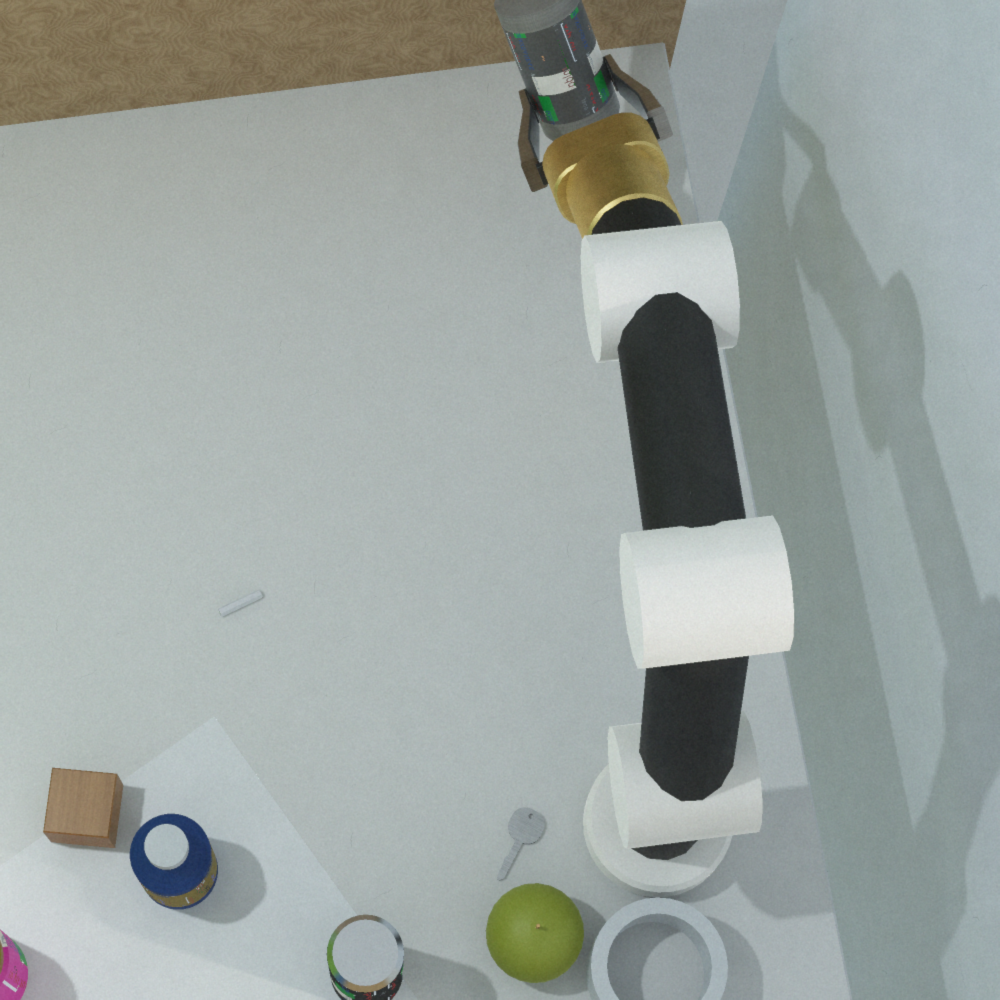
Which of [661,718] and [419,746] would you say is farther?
[419,746]

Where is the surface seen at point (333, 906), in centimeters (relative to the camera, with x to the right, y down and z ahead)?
(-12.3, 30.1, 188.1)

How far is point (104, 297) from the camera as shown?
2011 millimetres

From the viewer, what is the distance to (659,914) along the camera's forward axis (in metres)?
1.846

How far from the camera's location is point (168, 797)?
1899mm

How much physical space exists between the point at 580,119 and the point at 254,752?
1.755 feet

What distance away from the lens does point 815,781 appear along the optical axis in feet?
8.047

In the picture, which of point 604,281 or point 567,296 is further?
point 567,296

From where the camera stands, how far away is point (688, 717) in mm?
1601

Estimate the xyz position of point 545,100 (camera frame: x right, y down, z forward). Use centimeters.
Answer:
(3.4, -29.8, 189.6)

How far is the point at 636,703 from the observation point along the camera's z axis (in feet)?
6.349

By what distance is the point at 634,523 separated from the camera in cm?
197.6

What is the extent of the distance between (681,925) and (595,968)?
0.257 feet

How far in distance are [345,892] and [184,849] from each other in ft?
0.537

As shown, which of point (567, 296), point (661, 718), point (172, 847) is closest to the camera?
point (661, 718)

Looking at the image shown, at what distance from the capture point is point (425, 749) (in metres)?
1.918

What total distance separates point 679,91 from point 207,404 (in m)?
1.148
